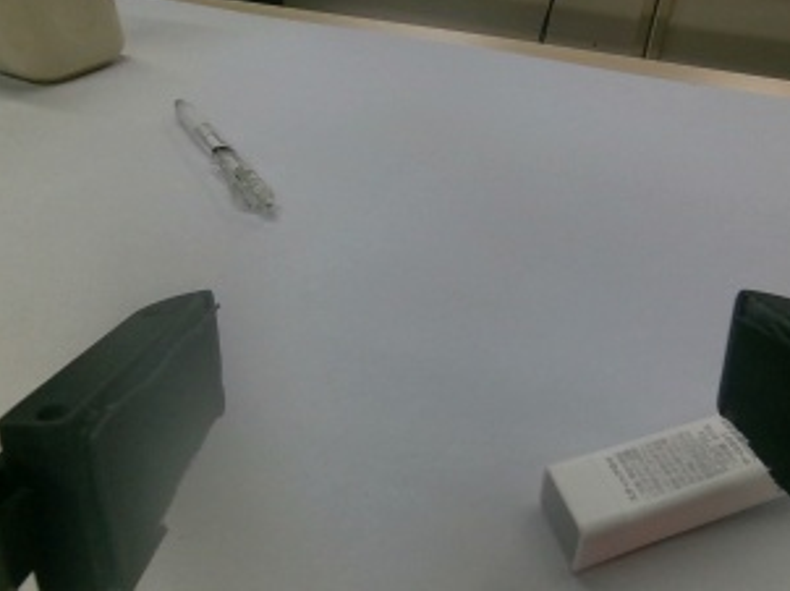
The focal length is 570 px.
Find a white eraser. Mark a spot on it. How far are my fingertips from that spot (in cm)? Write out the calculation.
Where the fingertips would meet: at (465, 309), depth ≈ 11.2 cm
White eraser: at (639, 492), depth ≈ 13.3 cm
Forward = object depth - fingertip depth = 13.3 - 11.2 = 2.1 cm
Right of the fingertips ≈ 4.3 cm
Down from the fingertips ≈ 4.4 cm
Distance = √(forward² + right² + down²) = √(2.1² + 4.3² + 4.4²) = 6.5 cm
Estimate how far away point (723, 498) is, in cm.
13.7
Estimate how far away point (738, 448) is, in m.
0.140
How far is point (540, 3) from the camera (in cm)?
143.4
